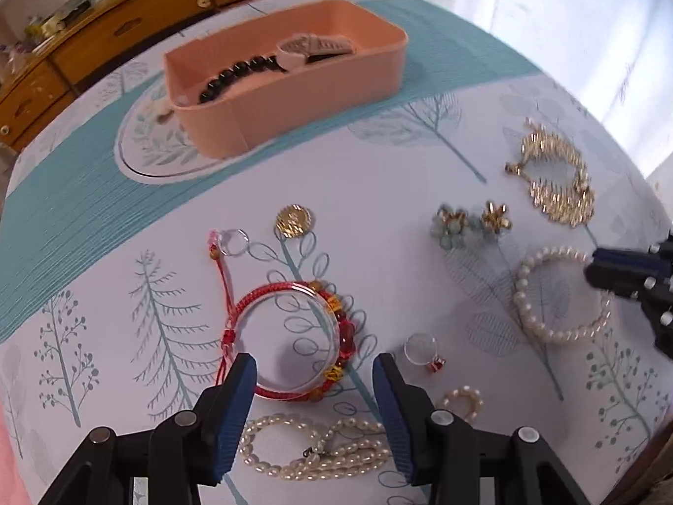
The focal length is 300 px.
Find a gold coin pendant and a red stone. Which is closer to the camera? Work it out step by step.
Gold coin pendant: pixel (293, 221), depth ≈ 16.7 cm
Red stone: pixel (424, 352), depth ≈ 13.9 cm
Depths: 13.9 < 16.7
Answer: red stone
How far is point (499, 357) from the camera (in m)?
0.13
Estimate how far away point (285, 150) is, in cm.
19.0
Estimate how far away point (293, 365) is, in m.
0.14
